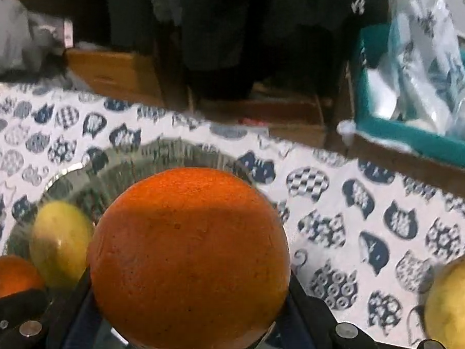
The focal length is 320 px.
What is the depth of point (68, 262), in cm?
23.5
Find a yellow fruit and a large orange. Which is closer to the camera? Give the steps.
Yellow fruit: pixel (63, 232), depth ≈ 24.0 cm
Large orange: pixel (189, 260), depth ≈ 8.2 cm
Comparison: 8.2 < 24.0
Closer: large orange
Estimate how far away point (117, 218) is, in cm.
9.4
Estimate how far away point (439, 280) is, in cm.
17.2
